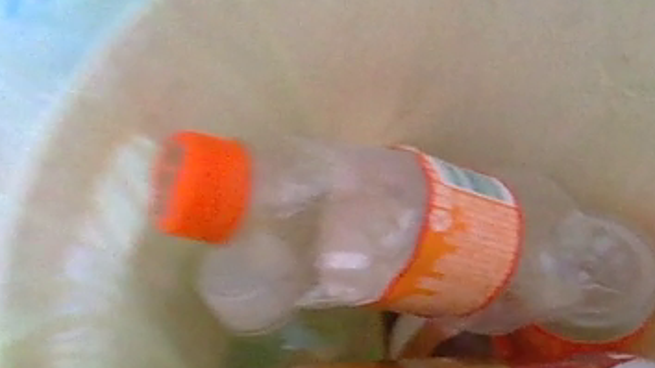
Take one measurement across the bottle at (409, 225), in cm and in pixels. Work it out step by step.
Real span ≈ 5.2 cm
Edge pixels: (403, 311), (415, 150)
Apparent span = √((415 − 403)² + (311 − 150)²) = 161 px
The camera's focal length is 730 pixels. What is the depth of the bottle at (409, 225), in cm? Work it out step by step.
Depth = focal length × real span / apparent span = 730 × 5.2 / 161 = 23.6 cm
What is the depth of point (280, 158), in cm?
22.6
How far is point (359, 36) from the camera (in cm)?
23.8
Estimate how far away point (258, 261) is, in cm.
23.2
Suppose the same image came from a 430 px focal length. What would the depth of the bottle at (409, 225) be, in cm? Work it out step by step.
Depth = focal length × real span / apparent span = 430 × 5.2 / 161 = 13.9 cm
